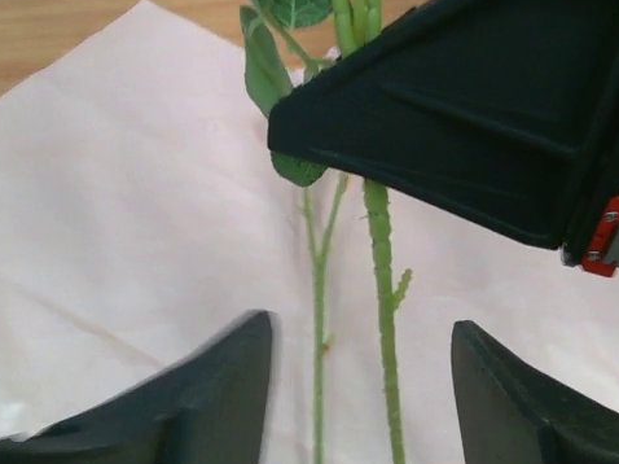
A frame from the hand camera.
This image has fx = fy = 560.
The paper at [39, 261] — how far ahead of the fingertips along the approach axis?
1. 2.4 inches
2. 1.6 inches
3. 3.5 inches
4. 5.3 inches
4
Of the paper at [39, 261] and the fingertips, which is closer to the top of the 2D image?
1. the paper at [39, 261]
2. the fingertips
1
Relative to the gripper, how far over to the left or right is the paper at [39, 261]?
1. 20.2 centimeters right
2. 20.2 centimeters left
2
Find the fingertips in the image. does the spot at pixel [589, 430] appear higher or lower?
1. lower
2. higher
1
